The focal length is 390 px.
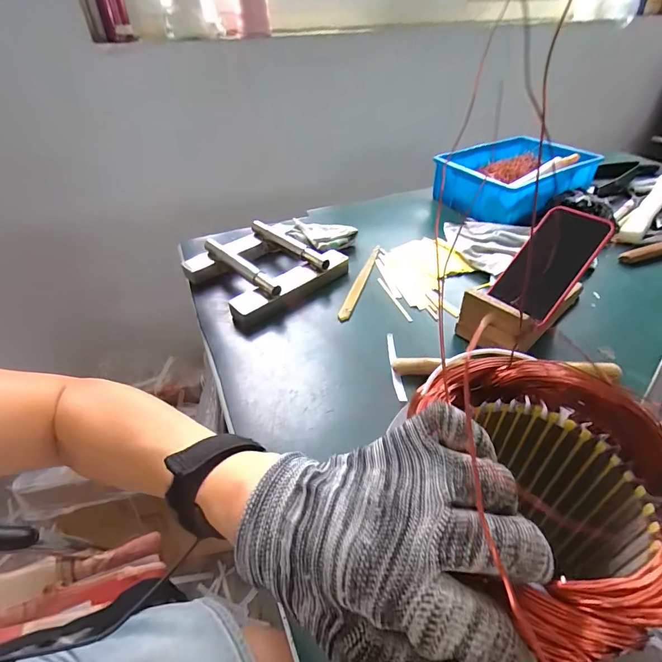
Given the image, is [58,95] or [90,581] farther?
[58,95]

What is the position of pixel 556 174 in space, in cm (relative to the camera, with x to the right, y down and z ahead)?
(42.4, -29.5, 73.9)

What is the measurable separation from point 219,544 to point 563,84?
1.858 metres

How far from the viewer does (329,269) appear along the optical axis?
0.587 metres

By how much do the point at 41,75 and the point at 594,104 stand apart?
1815 mm

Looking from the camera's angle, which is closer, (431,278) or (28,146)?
(431,278)

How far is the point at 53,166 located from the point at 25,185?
133mm

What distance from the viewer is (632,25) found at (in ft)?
4.249

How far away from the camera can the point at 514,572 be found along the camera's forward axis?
0.128 meters

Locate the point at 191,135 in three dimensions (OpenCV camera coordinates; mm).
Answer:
(-357, -501, 1004)

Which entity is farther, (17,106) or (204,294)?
(17,106)

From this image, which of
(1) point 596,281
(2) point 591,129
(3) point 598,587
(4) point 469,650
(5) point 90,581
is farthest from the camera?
(2) point 591,129

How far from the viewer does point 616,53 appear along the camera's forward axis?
1.368m

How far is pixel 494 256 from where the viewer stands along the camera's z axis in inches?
24.98

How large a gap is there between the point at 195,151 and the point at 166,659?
109.7 centimetres

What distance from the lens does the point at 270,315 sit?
54.4 cm

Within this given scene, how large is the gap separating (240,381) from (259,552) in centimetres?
30.3

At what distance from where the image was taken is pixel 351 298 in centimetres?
56.9

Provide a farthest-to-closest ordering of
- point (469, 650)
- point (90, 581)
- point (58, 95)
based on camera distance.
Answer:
point (58, 95) > point (90, 581) > point (469, 650)

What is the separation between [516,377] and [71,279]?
158.1cm

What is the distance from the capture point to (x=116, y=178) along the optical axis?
1287 mm

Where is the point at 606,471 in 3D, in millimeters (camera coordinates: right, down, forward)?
(153, 78, 218)

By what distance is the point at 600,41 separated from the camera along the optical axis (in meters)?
1.324
